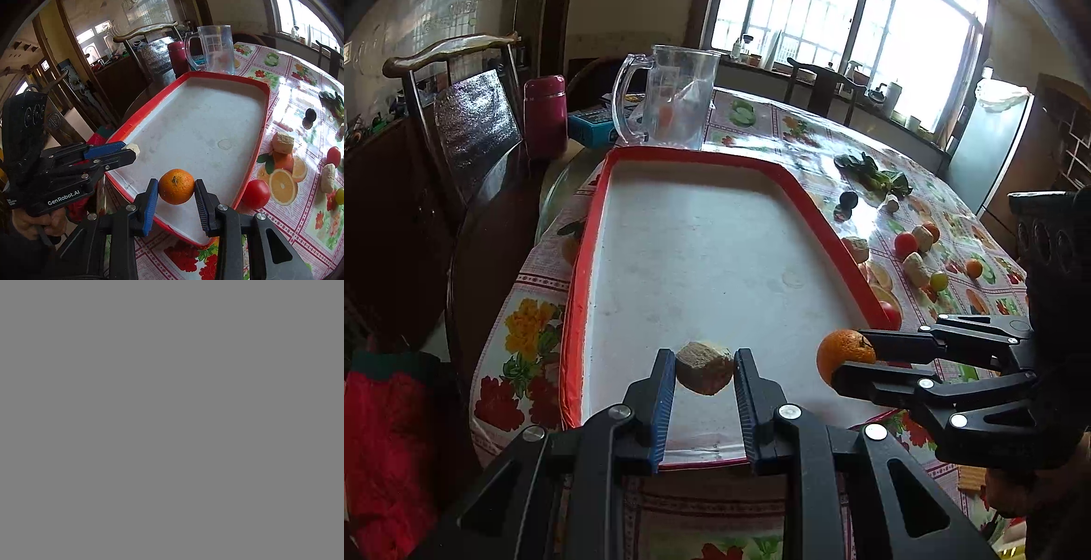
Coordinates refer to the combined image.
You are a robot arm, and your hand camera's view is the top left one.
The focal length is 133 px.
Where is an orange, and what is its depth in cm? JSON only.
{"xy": [176, 186], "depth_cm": 10.9}
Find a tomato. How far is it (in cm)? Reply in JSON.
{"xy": [256, 194], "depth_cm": 10.5}
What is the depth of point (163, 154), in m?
0.194
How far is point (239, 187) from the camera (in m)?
0.133
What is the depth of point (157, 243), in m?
0.122
